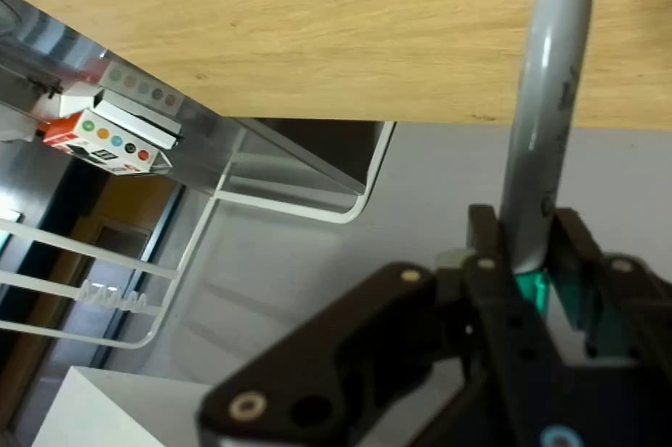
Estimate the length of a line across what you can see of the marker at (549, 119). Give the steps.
Actual size: about 1.4 cm
Edges: (515, 113), (570, 123)
Apparent size = sqrt((570 - 515)^2 + (123 - 113)^2) = 56 px
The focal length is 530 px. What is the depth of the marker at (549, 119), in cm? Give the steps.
Depth = focal length * actual size / apparent size = 530 * 1.4 / 56 = 13.2 cm
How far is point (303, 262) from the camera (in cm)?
116.2
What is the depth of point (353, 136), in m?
1.105
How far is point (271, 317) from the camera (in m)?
1.158
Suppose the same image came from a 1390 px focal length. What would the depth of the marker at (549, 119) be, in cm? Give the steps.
Depth = focal length * actual size / apparent size = 1390 * 1.4 / 56 = 34.7 cm
